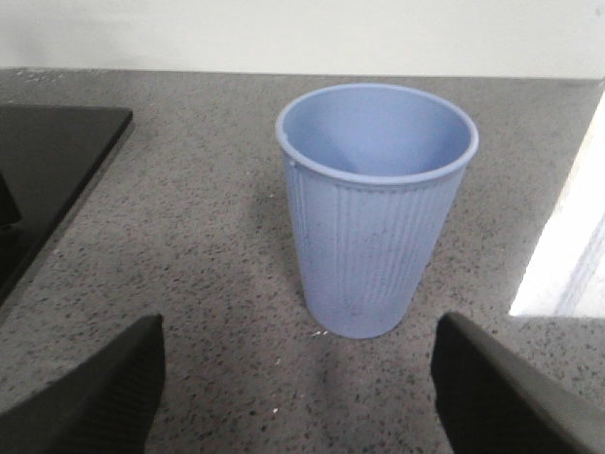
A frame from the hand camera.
Camera distance of the surface at x=503, y=332? Answer in inches. No need to be exact. Digits only.
=> 10
how far away is the surface at x=548, y=426 from the camera in this shot
Answer in inches. No need to be exact. Digits only.
=> 3
What depth does the camera see the surface at x=490, y=128 at? Answer in inches. No need to be exact. Digits only.
=> 16
Which one's further back, the surface at x=78, y=187 or the surface at x=207, y=304?
=> surface at x=78, y=187
How far does the surface at x=147, y=54 lie from the point of view of this shot? Answer in inches. No need to be exact. Digits only.
=> 19
How far is the surface at x=343, y=28 from where the picture was taken? Answer in inches. No need to be exact. Digits only.
=> 18
From the surface at x=503, y=332, how far is the surface at x=147, y=54? Answer in inches. No need to be exact. Digits only.
=> 17
